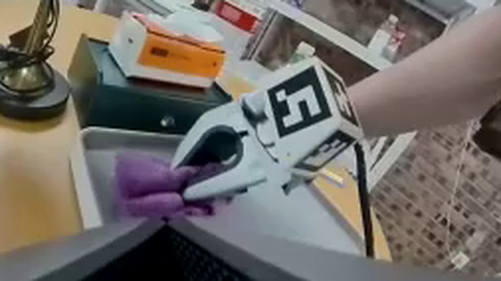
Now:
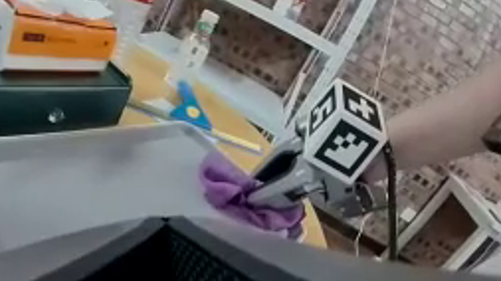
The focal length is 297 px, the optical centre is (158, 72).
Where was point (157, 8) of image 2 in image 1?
[253, 38]
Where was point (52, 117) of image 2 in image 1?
[164, 121]
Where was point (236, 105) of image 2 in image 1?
hidden
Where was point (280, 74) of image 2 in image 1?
hidden
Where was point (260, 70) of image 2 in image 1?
hidden
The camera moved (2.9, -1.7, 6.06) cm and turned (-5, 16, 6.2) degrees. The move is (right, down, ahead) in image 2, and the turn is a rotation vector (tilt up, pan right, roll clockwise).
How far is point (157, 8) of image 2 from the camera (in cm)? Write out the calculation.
Same point in image 1: (253, 38)
Lens distortion: small
Corrected for the turn = (253, 38) rotated by (5, -16, -6.2) degrees = (162, 8)
Parallax in x = 162 - 157 = 5 px, too small to triangulate
Depth by eye: about 199.8 cm
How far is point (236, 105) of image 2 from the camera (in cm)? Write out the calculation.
Same point in image 1: hidden, so can't triangulate
Depth by eye: about 129.0 cm
